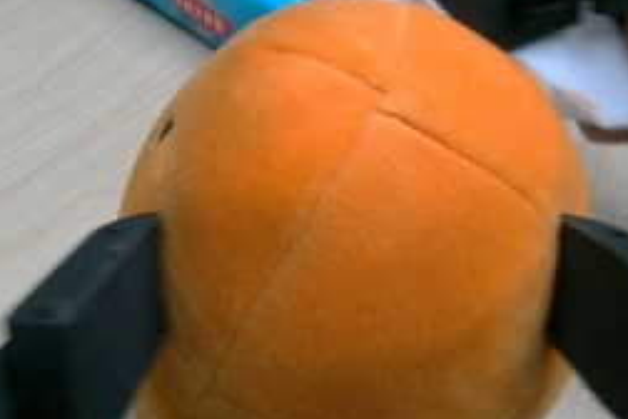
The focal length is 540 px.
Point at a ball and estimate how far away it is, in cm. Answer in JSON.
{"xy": [352, 248], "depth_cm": 7.8}
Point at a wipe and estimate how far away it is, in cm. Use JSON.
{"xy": [576, 61], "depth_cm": 14.2}
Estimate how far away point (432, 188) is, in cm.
8.0
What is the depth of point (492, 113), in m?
0.09
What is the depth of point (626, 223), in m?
0.26
